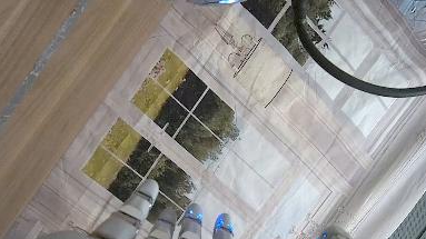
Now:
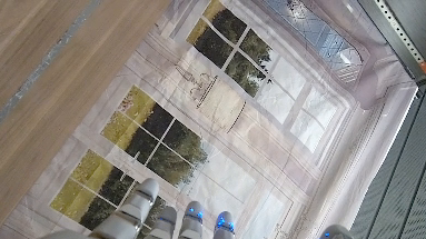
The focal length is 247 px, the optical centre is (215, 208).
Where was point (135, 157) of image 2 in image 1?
[163, 128]
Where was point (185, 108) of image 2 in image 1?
[220, 76]
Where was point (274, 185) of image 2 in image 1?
[311, 170]
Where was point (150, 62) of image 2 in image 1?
[187, 21]
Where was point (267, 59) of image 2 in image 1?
[327, 16]
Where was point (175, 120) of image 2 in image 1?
[208, 90]
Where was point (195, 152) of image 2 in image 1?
[226, 128]
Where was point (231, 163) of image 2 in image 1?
[265, 143]
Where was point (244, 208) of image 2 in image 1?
[273, 193]
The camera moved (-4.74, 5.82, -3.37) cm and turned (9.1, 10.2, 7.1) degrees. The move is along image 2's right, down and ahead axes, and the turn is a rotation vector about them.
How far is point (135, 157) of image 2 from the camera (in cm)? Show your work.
Same point in image 1: (163, 128)
Lens distortion: small, but non-square pixels can throw off triangulation
Depth ≈ 63.0 cm
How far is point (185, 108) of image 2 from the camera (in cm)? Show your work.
Same point in image 1: (220, 76)
Lens distortion: small, but non-square pixels can throw off triangulation
Depth ≈ 67.4 cm
